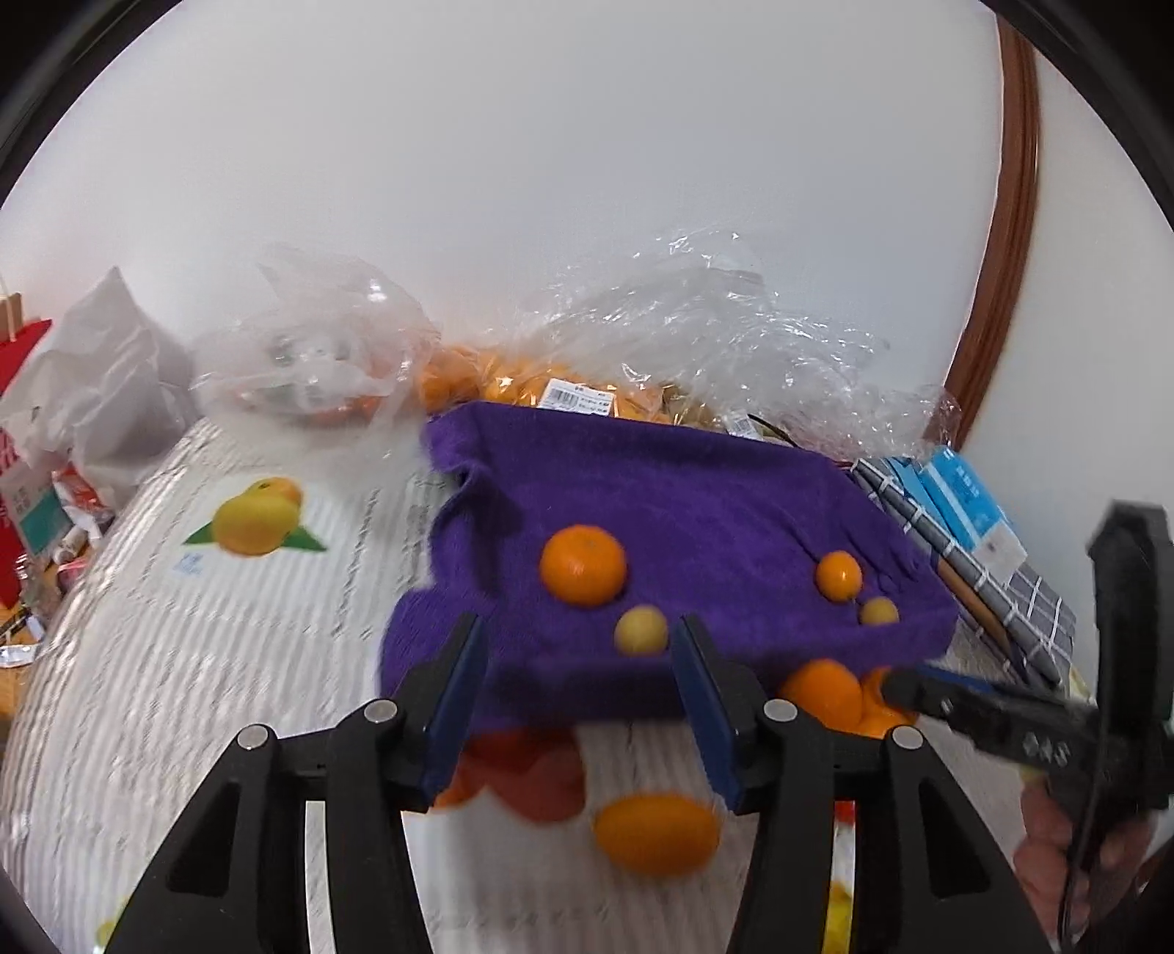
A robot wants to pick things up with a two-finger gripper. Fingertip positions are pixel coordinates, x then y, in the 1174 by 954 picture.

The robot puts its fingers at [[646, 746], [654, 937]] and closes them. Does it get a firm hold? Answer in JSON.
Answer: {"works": true}

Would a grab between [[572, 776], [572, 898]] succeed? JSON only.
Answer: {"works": false, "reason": "slips"}

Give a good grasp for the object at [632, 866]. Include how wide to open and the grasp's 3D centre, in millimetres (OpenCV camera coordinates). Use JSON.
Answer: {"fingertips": [[646, 905], [647, 776]], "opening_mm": 53, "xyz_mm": [24, 117, 127]}

